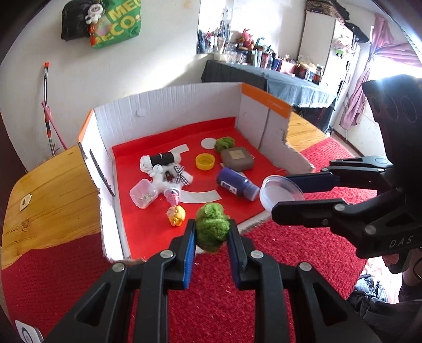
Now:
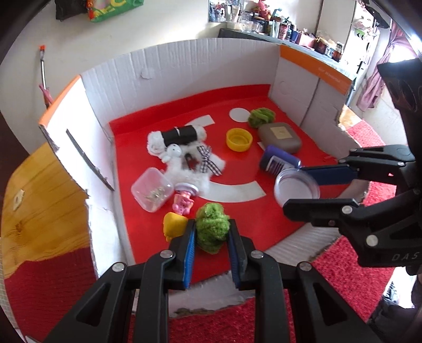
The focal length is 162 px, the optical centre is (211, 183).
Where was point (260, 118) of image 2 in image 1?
[222, 145]
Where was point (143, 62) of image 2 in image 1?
[138, 103]
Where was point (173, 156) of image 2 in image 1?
[157, 172]
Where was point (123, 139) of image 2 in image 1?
[121, 160]
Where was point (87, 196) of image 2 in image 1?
[100, 196]
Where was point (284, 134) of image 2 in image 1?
[239, 155]
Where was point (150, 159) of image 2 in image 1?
[141, 174]
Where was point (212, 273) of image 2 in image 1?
hidden
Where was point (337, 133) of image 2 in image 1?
[285, 150]
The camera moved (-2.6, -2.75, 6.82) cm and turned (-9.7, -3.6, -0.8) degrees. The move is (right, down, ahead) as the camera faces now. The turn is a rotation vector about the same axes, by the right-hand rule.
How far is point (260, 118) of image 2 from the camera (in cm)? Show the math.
Same point in image 1: (222, 145)
Lens distortion: too large to triangulate
Depth ≈ 18.7 cm
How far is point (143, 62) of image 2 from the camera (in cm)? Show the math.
Same point in image 1: (138, 103)
Lens distortion: too large to triangulate
Depth ≈ 13.5 cm
